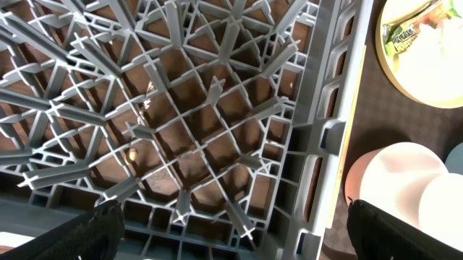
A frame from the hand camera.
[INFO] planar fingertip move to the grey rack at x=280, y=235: Right 5.0 cm; down 13.3 cm.
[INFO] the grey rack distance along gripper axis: 10.0 cm.
